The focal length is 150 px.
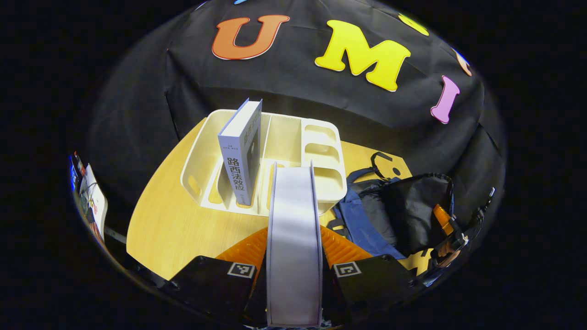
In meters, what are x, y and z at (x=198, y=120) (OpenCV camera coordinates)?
(-0.484, -0.272, 0.593)

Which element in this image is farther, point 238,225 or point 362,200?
point 362,200

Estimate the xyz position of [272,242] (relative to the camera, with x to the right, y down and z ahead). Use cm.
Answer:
(-1.6, 7.0, 10.3)

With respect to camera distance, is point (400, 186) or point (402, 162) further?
point (402, 162)

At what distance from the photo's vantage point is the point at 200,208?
0.302 meters

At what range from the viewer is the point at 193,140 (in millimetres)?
450

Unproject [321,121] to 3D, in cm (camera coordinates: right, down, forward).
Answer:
(7.6, -13.9, 36.9)

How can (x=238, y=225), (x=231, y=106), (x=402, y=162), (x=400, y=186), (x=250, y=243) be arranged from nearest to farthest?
(x=250, y=243) → (x=238, y=225) → (x=400, y=186) → (x=231, y=106) → (x=402, y=162)

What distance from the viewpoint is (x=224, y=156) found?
0.212 m

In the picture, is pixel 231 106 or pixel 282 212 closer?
pixel 282 212

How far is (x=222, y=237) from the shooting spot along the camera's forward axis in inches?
10.77

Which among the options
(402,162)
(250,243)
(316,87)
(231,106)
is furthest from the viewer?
(402,162)

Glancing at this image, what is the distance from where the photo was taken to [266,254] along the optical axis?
9.0 cm

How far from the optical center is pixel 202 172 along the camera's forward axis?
303 mm

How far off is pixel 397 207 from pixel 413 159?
475 mm

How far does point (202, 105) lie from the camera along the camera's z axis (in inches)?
20.70

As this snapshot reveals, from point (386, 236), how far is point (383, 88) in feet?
1.991

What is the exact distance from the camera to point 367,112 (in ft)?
1.653

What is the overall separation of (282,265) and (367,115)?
625 millimetres

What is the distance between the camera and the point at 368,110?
1.627ft

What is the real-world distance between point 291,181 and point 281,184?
0.45 inches

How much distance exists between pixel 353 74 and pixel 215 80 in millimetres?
542

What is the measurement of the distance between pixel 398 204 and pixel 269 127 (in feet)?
1.522
